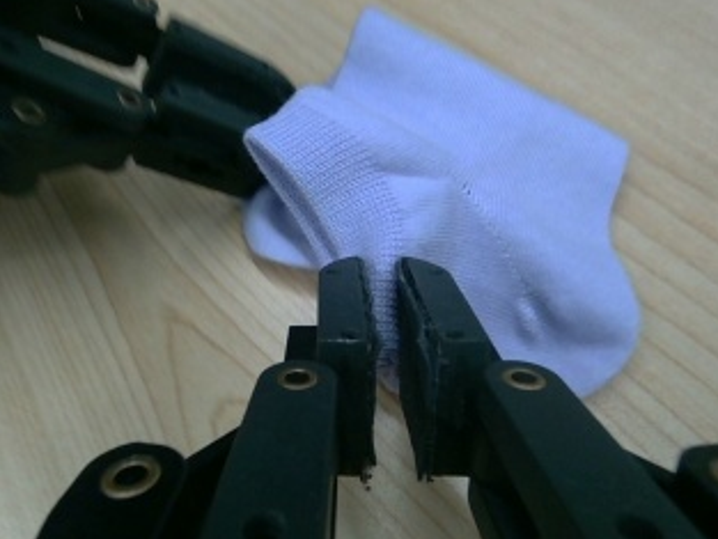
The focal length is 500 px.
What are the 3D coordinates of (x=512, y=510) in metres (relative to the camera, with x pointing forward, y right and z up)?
(0.062, 0.019, -0.030)

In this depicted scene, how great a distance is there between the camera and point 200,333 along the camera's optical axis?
0.418 ft

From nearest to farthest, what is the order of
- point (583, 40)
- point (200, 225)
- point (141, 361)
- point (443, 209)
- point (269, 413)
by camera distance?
point (269, 413)
point (443, 209)
point (141, 361)
point (200, 225)
point (583, 40)

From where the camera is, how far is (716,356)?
114mm

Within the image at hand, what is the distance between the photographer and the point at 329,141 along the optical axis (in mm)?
95

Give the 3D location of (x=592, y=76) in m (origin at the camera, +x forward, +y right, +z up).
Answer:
(0.163, 0.075, 0.062)

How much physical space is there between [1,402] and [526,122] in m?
0.145

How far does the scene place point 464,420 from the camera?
73mm

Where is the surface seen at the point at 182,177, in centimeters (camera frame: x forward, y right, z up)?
(12.9, -4.7, 2.4)

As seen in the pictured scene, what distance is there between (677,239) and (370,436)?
4.00 inches

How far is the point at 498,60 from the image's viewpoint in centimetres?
17.0

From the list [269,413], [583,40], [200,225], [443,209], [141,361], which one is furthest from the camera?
[583,40]

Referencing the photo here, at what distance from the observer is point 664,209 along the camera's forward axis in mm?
135

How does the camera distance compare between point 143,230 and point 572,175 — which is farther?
point 143,230

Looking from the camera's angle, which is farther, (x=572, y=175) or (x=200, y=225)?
(x=200, y=225)

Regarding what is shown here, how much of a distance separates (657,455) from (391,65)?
11.2 cm

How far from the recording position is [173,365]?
0.405ft

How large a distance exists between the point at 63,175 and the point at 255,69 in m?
0.081

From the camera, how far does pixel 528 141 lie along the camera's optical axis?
0.110 meters

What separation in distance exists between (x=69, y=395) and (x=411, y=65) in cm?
12.2

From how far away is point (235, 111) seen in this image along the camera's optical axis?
127mm

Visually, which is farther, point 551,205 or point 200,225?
point 200,225
